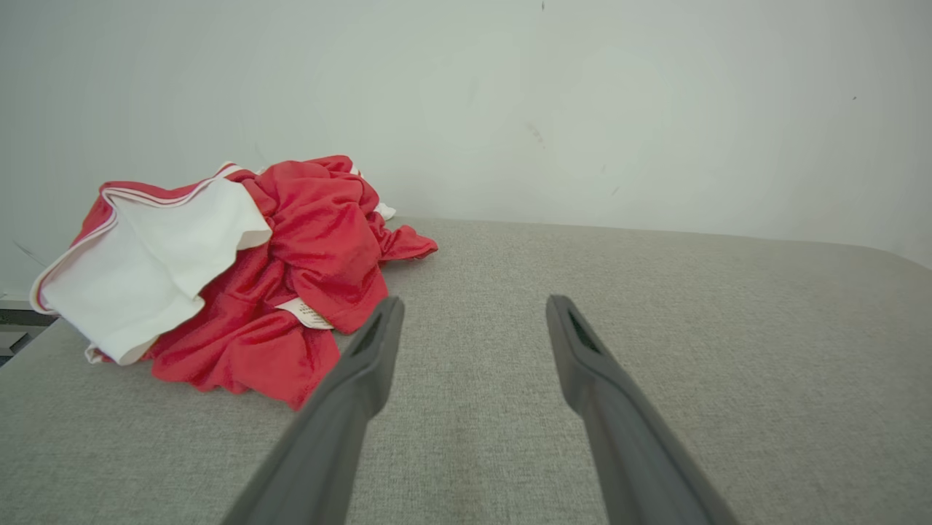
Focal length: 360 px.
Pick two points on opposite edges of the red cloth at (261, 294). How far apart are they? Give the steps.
Real size: about 18.0 cm
Endpoints: (186, 381), (361, 179)
Size in the image = sqrt((361 - 186)^2 + (381 - 179)^2) = 267 px
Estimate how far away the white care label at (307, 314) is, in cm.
22.2
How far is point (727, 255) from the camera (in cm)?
37.7
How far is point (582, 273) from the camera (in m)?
0.320
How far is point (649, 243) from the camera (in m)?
0.385
